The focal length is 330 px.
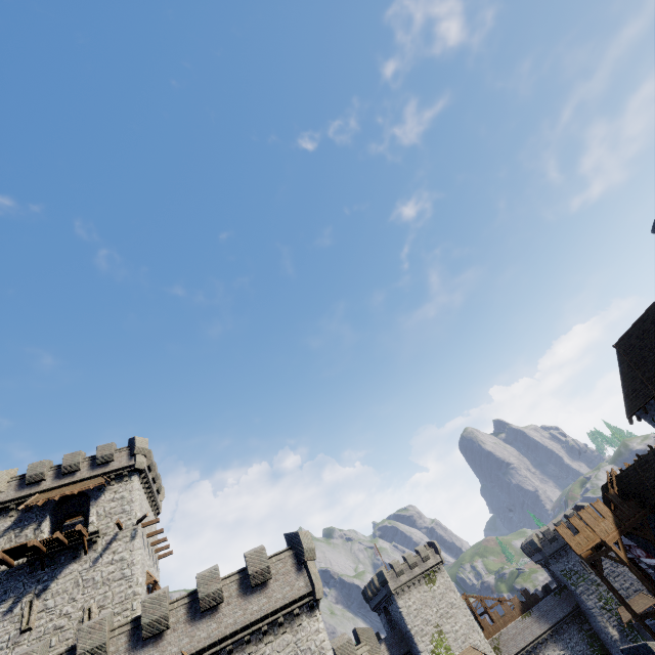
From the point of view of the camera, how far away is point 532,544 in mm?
53031

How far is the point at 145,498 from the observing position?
3231 centimetres

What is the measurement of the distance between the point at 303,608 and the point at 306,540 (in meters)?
3.58

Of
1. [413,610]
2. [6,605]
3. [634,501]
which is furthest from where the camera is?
[413,610]

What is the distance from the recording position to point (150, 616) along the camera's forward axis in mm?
18531

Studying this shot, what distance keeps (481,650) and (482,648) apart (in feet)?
1.02

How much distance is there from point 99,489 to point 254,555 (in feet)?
55.7

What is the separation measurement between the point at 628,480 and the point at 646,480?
1660 millimetres

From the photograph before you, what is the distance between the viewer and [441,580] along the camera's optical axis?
50438 millimetres

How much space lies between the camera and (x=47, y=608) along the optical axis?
22688 millimetres

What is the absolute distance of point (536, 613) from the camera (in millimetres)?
48875

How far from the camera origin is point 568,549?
51781mm

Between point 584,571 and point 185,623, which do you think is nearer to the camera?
point 185,623

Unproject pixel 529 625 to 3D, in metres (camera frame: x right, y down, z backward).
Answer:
(29.62, 43.72, -48.00)

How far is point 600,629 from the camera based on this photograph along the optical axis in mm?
45906

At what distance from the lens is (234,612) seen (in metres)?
19.6

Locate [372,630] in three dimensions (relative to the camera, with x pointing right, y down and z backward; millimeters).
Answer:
(3367, 22947, -24766)

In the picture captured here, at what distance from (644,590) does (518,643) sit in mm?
19490

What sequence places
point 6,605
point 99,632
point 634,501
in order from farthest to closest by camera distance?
point 634,501 > point 6,605 > point 99,632

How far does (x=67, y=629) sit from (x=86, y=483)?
10.0 m

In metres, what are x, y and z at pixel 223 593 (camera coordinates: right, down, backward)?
(-6.41, 16.38, -20.20)

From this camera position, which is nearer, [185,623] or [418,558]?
[185,623]

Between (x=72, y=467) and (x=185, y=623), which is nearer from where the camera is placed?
(x=185, y=623)
